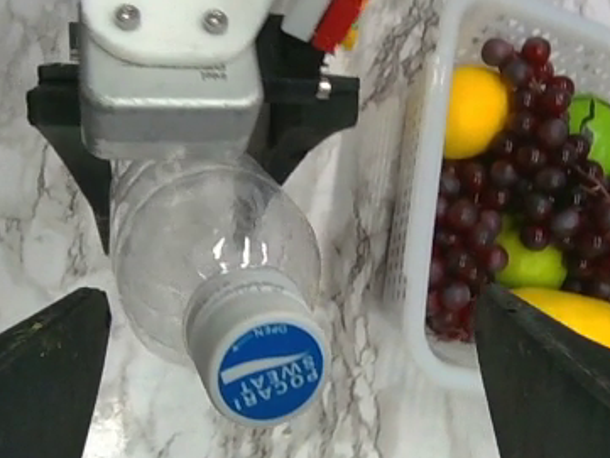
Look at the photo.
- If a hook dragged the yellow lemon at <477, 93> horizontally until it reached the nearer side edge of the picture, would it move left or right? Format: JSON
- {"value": "right"}
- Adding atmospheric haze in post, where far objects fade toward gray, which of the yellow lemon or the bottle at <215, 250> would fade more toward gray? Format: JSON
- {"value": "the yellow lemon"}
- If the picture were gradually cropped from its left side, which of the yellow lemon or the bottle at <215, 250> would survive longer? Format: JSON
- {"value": "the yellow lemon"}
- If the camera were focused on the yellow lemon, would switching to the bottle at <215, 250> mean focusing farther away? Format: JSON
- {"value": "no"}
